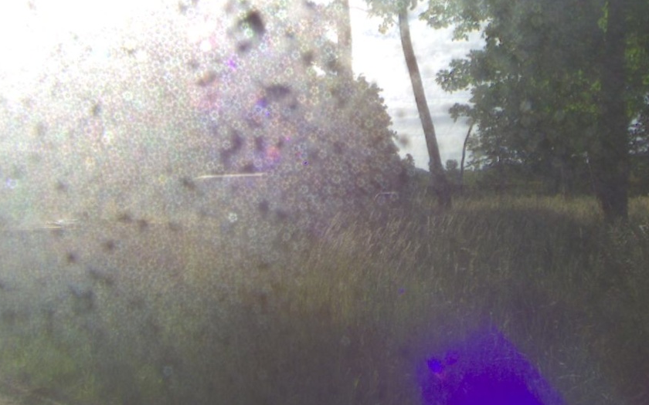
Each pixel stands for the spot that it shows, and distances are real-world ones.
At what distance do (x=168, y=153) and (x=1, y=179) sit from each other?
1464 centimetres

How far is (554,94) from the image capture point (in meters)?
17.9

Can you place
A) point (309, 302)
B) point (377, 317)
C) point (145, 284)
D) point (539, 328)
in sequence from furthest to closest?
1. point (145, 284)
2. point (309, 302)
3. point (377, 317)
4. point (539, 328)

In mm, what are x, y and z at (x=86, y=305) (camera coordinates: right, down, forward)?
(-1847, 770, 5951)

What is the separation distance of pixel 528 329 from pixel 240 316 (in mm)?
2364

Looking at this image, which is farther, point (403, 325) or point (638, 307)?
point (403, 325)

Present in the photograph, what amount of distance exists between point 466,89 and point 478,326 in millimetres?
15327

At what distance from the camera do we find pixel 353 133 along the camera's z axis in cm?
1881

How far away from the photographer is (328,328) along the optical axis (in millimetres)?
5017

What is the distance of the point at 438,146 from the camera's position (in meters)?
32.4

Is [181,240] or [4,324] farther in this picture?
[181,240]

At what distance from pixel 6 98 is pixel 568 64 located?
38.2 m

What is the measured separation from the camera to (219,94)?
22.4m

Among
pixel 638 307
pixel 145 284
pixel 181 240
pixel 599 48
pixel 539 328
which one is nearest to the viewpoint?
pixel 638 307

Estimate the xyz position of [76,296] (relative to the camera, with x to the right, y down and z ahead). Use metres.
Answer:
(-2.18, 0.80, 6.71)

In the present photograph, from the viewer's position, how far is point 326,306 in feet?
17.6

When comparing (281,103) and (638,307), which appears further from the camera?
(281,103)

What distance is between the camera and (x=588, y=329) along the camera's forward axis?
4063mm

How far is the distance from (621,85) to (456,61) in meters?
3.81

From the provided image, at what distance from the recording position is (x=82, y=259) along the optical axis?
5925 mm

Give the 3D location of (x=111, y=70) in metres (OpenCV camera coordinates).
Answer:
(-2.19, -1.30, 7.86)

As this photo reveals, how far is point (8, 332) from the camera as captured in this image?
6581mm

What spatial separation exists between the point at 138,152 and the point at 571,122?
40993mm
